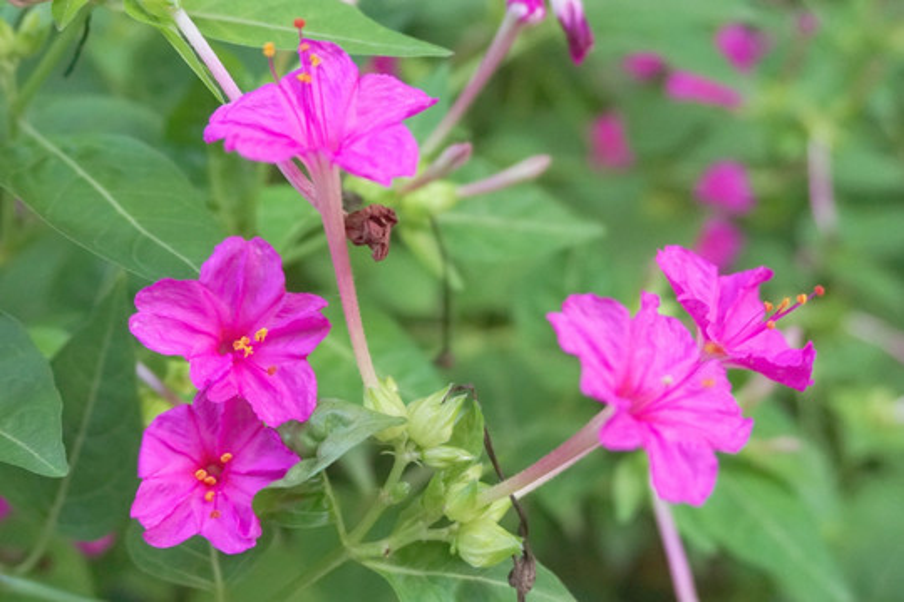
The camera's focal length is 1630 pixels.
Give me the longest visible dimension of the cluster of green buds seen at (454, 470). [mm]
28 mm
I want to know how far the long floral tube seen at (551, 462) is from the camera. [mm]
217 mm
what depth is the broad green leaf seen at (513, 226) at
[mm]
313 mm
